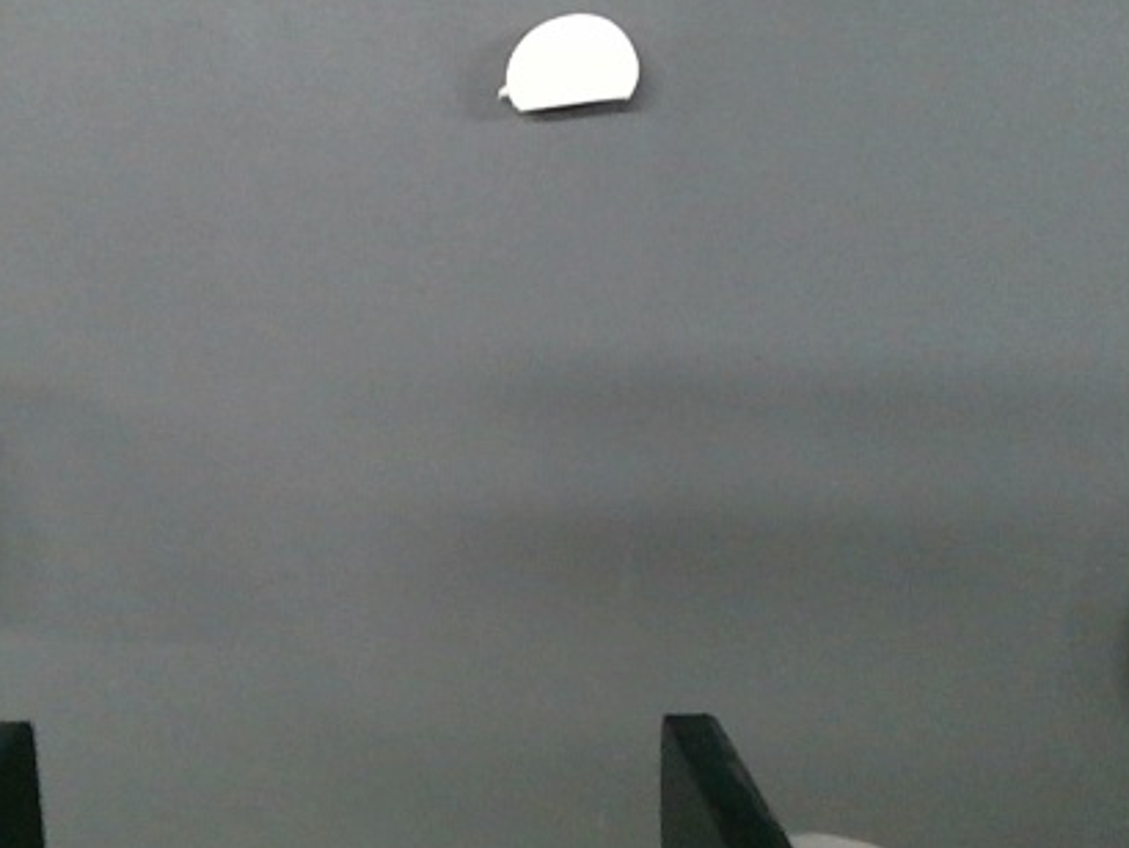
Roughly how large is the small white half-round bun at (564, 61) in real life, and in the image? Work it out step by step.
Real size ≈ 6.3 cm
Edge pixels: (507, 69), (635, 53)
Size in the image = √((635 − 507)² + (69 − 53)²) = 129 px
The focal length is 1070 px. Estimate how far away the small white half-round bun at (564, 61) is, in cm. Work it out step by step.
Distance from the camera = focal length × real size ÷ size in the image = 1070 × 6.3 ÷ 129 = 52.3 cm
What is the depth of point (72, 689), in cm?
65.1
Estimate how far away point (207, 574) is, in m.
0.62
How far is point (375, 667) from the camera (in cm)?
63.3
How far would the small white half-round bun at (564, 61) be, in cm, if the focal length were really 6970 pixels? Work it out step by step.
Distance from the camera = focal length × real size ÷ size in the image = 6970 × 6.3 ÷ 129 = 340.4 cm
